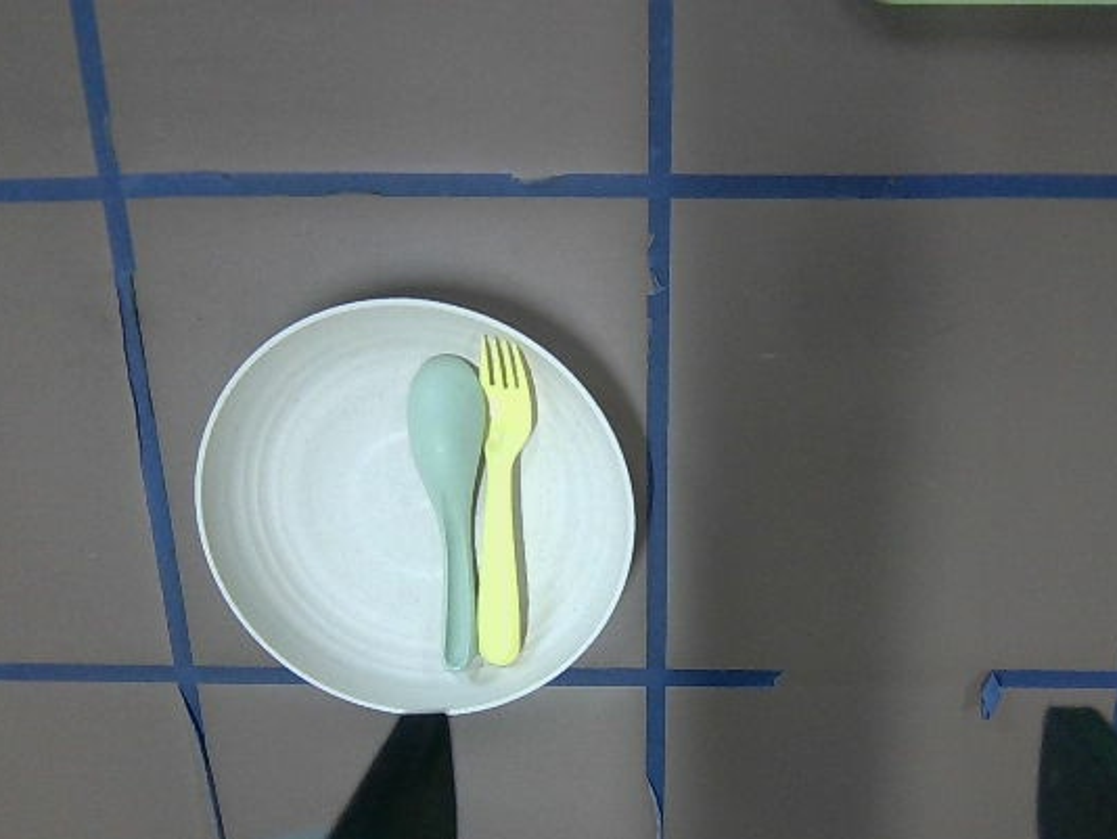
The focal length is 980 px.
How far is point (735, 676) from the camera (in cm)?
49.7
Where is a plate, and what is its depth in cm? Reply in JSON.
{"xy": [325, 526], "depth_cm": 47.5}
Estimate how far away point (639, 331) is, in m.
0.45
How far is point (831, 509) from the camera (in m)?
0.47
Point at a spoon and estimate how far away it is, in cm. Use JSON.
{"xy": [448, 482], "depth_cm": 45.1}
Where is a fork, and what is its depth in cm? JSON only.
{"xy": [503, 526], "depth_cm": 46.2}
